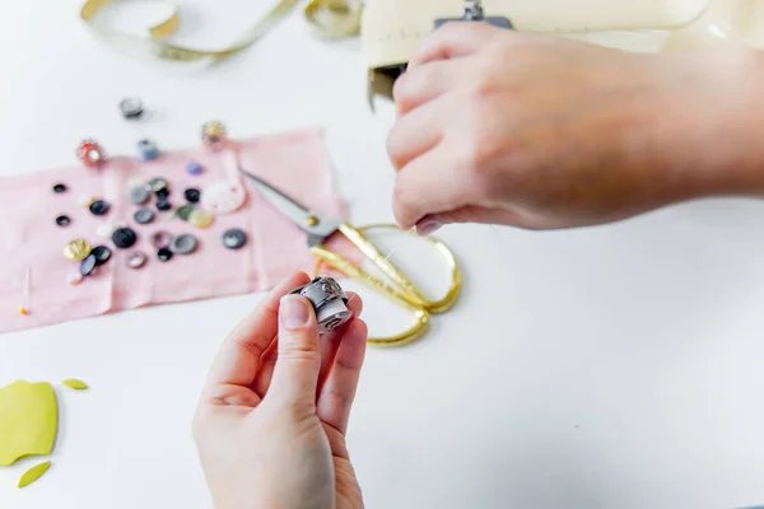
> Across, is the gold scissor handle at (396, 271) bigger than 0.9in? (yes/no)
yes
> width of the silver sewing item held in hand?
0.7in
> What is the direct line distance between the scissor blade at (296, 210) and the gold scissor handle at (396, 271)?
3.3in
